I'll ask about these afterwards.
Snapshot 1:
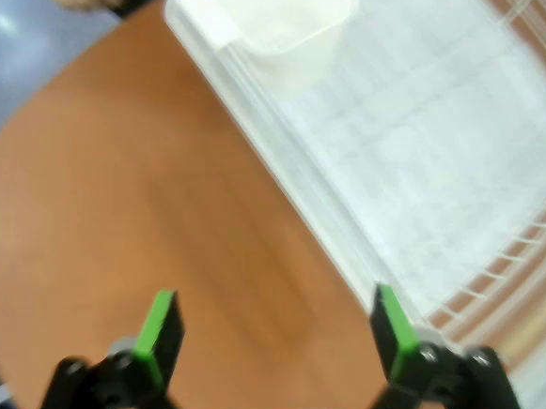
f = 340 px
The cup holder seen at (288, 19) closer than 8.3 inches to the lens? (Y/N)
N
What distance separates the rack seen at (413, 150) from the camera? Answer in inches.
approximately 12.1 inches
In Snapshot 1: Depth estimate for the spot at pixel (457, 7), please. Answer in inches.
approximately 12.4 inches
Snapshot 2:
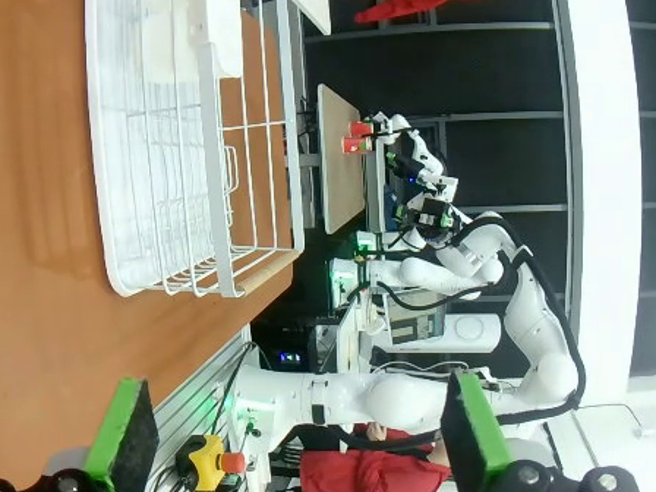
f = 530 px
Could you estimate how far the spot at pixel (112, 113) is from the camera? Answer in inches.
approximately 20.5 inches
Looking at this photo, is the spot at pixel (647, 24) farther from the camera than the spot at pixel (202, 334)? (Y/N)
Y
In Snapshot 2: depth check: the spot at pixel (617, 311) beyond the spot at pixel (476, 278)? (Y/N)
Y
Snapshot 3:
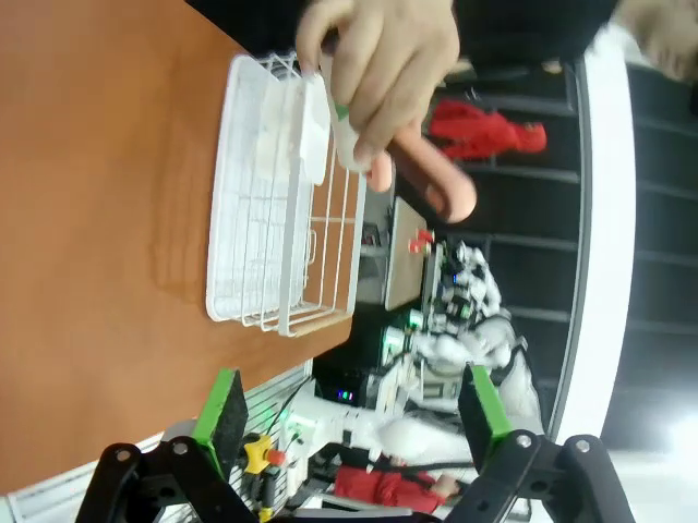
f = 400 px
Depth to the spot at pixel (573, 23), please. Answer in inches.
approximately 17.6 inches
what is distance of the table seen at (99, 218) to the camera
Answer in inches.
approximately 14.4 inches
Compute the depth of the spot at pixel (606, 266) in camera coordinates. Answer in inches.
approximately 146.7 inches
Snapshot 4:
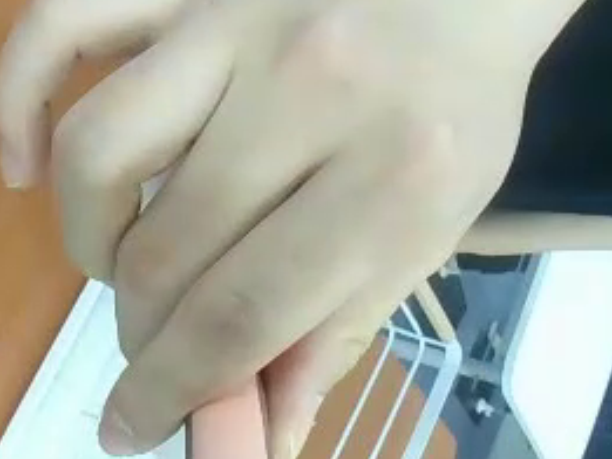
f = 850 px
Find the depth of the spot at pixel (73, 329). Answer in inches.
approximately 22.2 inches
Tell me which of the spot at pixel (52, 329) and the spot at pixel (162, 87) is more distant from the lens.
the spot at pixel (52, 329)
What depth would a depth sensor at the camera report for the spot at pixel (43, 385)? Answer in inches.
approximately 21.5 inches
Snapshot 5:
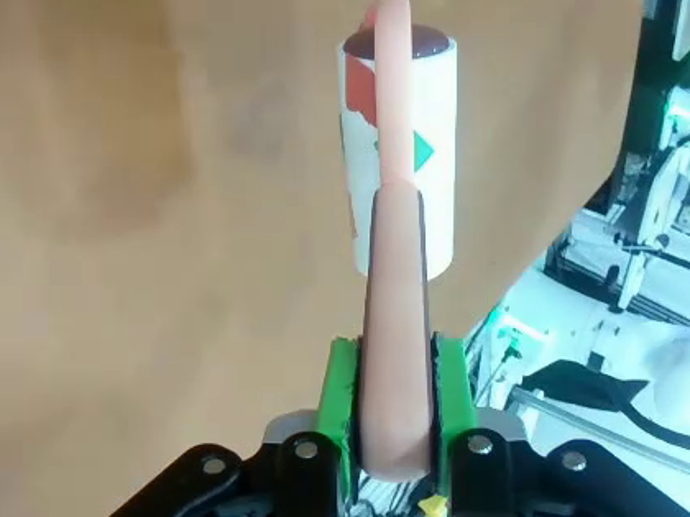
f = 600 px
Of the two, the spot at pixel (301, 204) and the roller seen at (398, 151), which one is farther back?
the spot at pixel (301, 204)
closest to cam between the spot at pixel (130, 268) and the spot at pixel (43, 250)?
the spot at pixel (43, 250)
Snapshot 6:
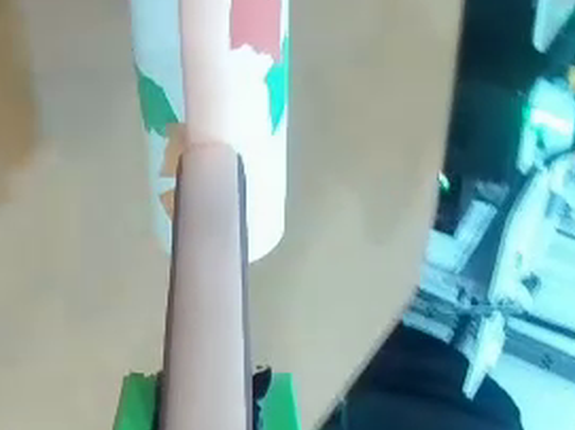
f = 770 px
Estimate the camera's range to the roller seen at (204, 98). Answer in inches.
approximately 7.0 inches
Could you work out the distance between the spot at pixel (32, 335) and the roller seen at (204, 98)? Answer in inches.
approximately 6.3 inches
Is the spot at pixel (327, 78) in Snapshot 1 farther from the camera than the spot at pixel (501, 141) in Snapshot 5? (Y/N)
N
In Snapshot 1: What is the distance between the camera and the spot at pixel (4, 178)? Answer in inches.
approximately 12.8 inches
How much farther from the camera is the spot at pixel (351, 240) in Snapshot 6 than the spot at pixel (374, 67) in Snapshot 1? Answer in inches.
10.8 inches
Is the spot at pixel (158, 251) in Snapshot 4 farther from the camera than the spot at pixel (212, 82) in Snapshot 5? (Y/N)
N
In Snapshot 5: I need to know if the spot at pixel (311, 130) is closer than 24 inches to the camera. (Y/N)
Y
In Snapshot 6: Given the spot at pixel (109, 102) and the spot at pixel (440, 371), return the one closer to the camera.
the spot at pixel (109, 102)
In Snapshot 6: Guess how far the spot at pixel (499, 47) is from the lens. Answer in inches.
approximately 68.4 inches
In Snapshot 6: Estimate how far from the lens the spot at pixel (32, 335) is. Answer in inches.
approximately 11.5 inches
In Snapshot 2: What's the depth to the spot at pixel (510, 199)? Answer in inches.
approximately 179.6 inches
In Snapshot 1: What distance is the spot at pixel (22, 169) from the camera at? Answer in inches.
approximately 12.8 inches
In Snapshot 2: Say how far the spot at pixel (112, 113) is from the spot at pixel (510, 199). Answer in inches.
approximately 175.5 inches
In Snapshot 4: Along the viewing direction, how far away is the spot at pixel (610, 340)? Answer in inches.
approximately 65.8 inches
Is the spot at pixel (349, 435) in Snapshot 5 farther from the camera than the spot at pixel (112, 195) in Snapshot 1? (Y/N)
N
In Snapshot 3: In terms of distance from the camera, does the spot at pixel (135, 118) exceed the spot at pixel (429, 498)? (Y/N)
N
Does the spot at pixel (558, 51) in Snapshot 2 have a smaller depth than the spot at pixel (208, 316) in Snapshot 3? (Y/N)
N
